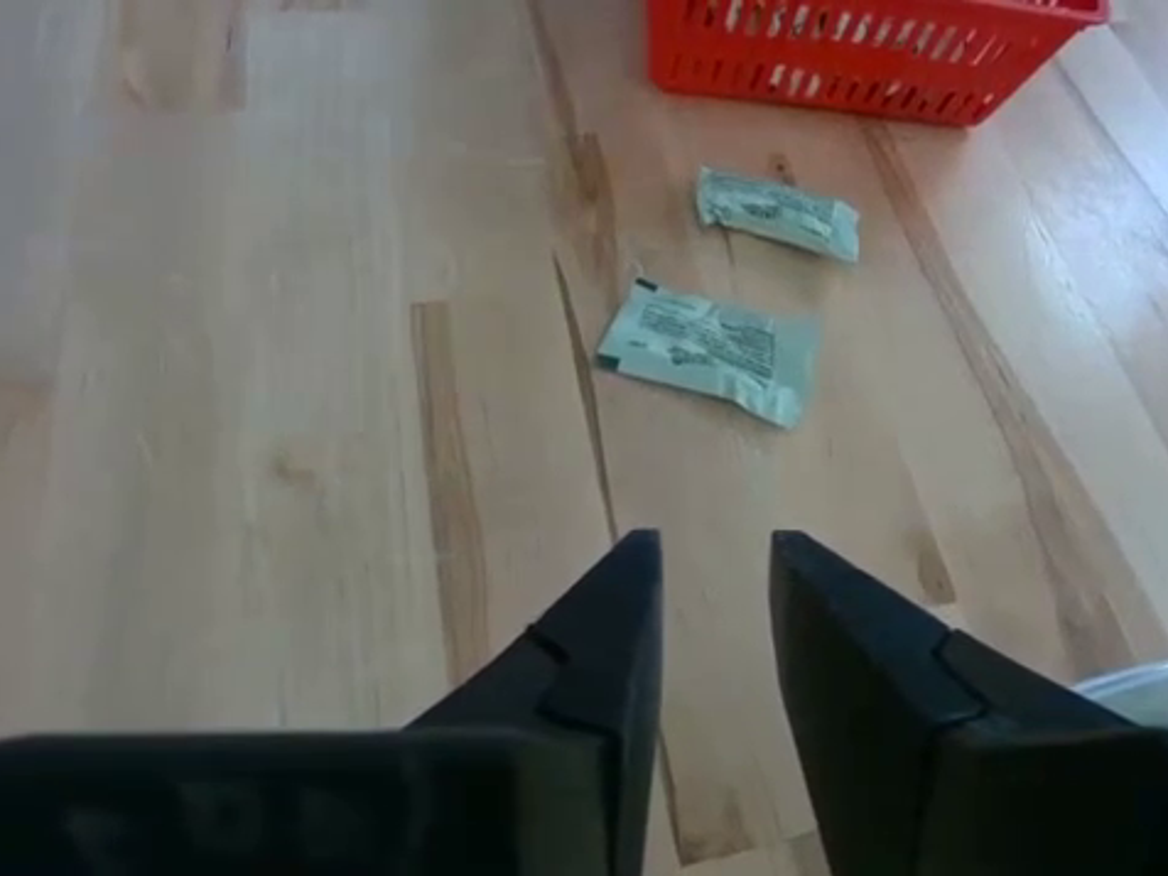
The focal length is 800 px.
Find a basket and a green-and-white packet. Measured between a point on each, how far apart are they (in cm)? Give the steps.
Basket: pixel (904, 60), depth ≈ 26.4 cm
Green-and-white packet: pixel (688, 342), depth ≈ 23.0 cm
Difference across the image ≈ 12.2 cm
Depth difference = 26.4 − 23.0 = 3.4 cm
Total distance = √(difference across the image² + depth difference²) = √(12.2² + 3.4²) = 12.7 cm
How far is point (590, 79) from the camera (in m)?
0.280
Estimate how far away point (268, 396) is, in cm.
20.6
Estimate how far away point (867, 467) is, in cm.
22.4
